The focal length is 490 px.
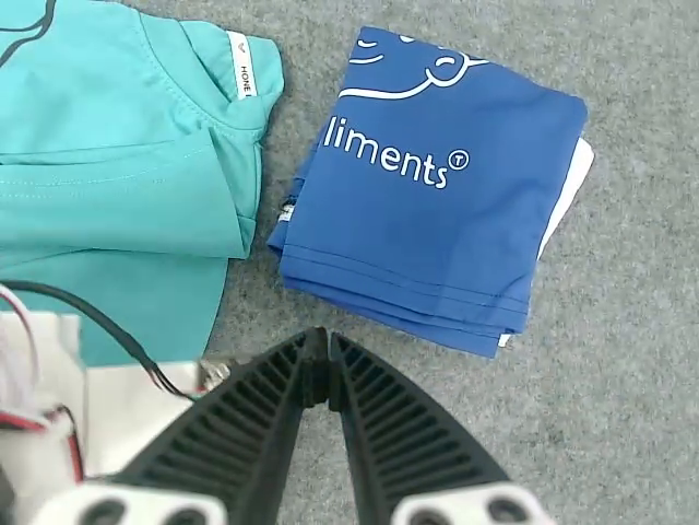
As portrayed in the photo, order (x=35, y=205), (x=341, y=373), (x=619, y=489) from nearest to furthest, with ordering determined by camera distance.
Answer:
1. (x=341, y=373)
2. (x=35, y=205)
3. (x=619, y=489)

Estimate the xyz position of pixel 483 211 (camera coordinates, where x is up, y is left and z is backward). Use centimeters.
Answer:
(3.0, -7.2, -28.6)

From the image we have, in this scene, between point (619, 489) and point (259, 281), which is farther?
point (619, 489)

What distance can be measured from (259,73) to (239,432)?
23.6 centimetres

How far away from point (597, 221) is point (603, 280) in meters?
0.044

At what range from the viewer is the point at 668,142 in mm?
398

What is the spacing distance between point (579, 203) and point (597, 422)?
0.527 feet

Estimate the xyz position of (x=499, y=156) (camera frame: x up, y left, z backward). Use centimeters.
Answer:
(6.3, -8.3, -29.3)

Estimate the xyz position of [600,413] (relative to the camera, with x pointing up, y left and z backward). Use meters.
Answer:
(-0.110, -0.175, -0.362)

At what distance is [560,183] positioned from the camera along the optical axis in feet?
0.945

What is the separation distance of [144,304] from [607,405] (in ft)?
1.067

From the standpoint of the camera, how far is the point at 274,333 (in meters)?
0.292

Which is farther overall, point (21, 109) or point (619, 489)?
point (619, 489)

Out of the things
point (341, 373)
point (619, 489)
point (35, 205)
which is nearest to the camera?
point (341, 373)

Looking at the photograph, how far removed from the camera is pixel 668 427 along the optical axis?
381mm

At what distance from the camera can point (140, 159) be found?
0.275m

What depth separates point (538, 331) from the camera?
35.0 centimetres

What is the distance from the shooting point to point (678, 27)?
410 millimetres

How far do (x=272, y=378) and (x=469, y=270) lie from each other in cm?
18.6

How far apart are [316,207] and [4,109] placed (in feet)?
0.554

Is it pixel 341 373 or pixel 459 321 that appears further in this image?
pixel 459 321

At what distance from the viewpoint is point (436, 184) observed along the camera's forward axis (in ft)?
0.946

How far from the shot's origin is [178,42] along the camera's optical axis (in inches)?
11.18
